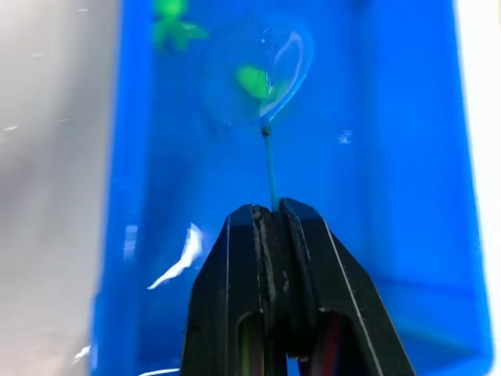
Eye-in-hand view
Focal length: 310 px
Prompt: Determine the physical width of the green toy fish. In millimeters, please.
Response: 14 millimetres

Prompt: What's the physical length of the green toy fish?
a) 37 millimetres
b) 96 millimetres
c) 23 millimetres
d) 59 millimetres
Response: c

